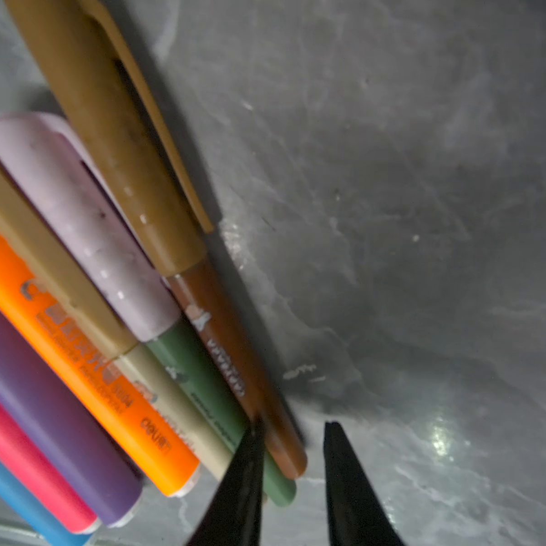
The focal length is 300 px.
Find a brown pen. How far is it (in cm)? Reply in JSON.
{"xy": [69, 31], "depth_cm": 5.7}
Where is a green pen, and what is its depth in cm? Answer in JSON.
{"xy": [39, 150], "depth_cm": 6.5}
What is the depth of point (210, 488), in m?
0.126
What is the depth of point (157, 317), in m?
0.080
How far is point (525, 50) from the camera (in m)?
0.061
